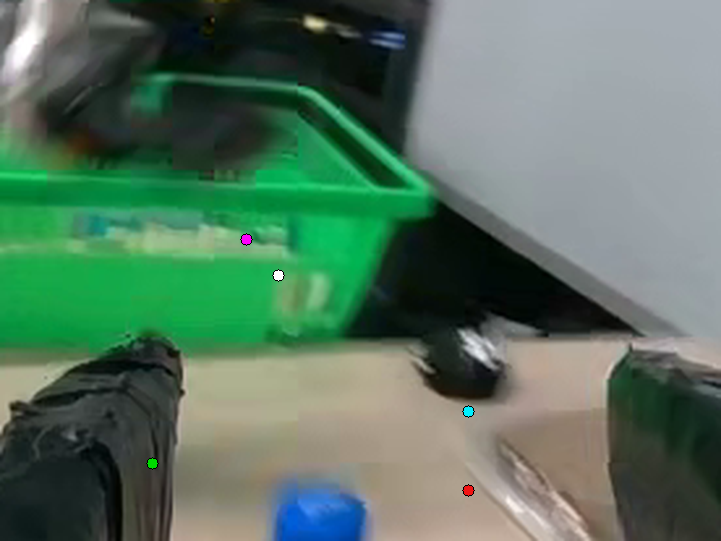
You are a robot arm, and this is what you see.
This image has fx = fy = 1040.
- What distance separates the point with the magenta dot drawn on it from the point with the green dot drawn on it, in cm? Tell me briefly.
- Estimated: 62.5 centimeters.
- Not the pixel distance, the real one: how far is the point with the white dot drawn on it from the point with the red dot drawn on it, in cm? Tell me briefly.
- Somewhere around 21.5 centimeters.
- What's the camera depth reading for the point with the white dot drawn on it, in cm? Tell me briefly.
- About 72.4 centimeters.
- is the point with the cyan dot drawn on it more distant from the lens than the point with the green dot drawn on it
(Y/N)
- Y.
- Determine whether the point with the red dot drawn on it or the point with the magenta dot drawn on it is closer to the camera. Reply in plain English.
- Looks like the point with the red dot drawn on it.
